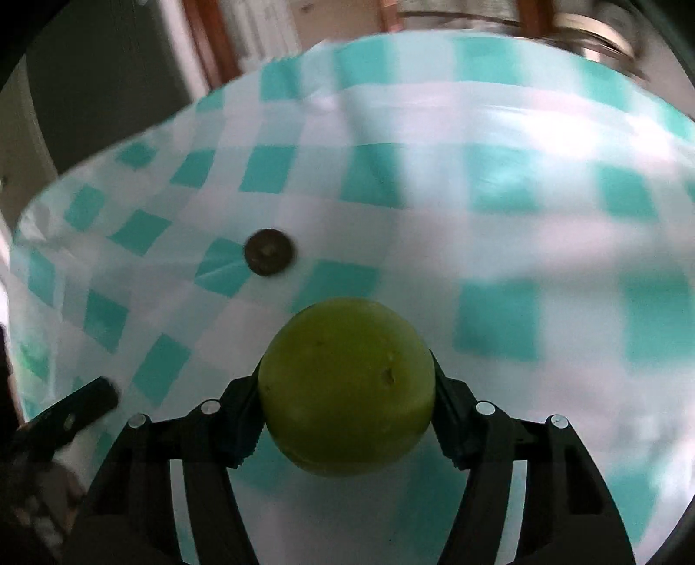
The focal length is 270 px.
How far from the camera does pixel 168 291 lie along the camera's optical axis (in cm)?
21.0

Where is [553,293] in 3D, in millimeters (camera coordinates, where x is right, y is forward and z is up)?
(124, 130, -3)

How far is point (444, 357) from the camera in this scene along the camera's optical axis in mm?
132

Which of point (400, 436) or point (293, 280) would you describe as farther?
point (293, 280)

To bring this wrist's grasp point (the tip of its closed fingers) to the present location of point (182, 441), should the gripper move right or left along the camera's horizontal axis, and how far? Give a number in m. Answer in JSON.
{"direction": "left", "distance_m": 0.046}

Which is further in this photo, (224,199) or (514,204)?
(224,199)

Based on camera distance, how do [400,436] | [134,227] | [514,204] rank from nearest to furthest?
[400,436] → [514,204] → [134,227]

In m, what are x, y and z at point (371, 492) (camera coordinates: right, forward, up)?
(0.009, 0.094, -0.090)

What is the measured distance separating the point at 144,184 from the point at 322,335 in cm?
31.5

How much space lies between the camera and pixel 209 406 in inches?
2.72

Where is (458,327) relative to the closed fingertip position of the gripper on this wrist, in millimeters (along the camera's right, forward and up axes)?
(60, 14, 15)

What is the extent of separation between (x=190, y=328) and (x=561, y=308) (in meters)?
0.262

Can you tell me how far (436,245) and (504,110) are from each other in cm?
12.7

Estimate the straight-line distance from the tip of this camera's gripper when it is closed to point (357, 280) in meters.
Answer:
0.069

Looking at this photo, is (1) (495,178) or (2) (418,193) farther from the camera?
(2) (418,193)

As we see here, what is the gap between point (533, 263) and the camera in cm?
14.7

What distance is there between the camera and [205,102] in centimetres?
24.6

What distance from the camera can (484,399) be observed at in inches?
4.40

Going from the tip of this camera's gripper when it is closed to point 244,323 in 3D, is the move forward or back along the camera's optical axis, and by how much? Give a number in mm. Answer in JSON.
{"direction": "forward", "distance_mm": 49}

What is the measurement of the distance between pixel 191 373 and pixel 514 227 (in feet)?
0.819

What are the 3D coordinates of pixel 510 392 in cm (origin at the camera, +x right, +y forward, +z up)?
(8.0, 10.9, -5.1)

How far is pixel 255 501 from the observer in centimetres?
9.6

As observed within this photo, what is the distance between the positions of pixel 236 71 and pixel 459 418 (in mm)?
1312

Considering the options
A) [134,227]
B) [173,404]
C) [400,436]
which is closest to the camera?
[400,436]

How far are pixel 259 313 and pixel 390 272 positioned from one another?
0.313ft

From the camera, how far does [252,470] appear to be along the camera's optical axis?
0.108m

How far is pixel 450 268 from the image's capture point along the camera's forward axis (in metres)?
0.173
